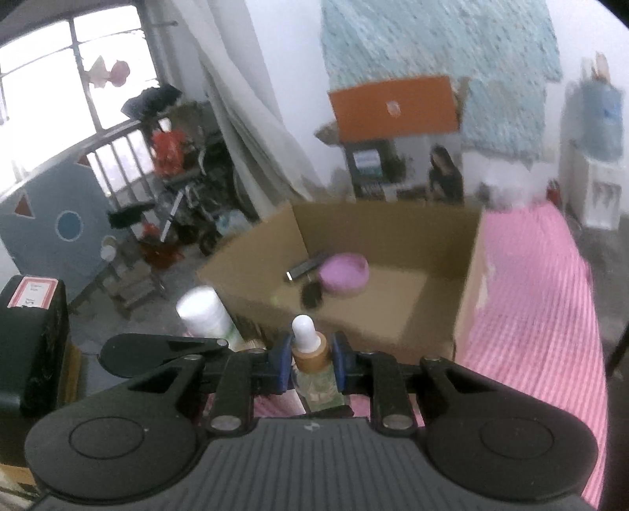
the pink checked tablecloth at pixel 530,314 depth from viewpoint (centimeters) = 28.2
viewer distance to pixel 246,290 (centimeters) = 41.5
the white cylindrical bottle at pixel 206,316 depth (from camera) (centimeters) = 29.7
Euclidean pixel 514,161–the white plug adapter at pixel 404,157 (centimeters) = Not found.
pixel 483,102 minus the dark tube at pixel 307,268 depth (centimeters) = 67.2
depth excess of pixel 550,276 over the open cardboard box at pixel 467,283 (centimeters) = 9.7
